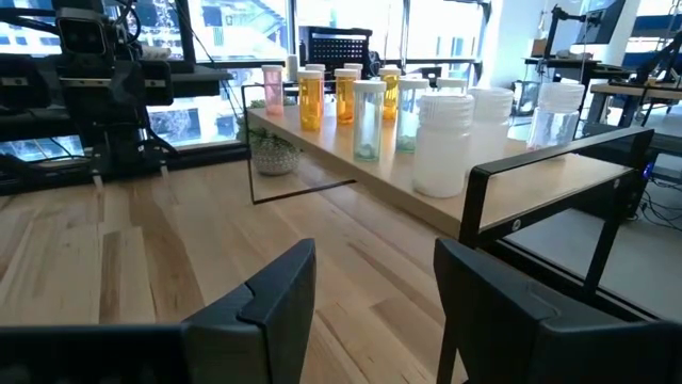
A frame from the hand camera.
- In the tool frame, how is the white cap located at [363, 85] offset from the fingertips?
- 0.1 inches to the right, 1.5 inches up and 6.9 inches forward
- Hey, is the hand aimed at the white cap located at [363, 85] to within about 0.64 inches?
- no
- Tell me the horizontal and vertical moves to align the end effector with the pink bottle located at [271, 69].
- 4.3 inches to the left and 1.9 inches up
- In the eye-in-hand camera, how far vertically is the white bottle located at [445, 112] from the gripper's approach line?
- 1.1 inches up
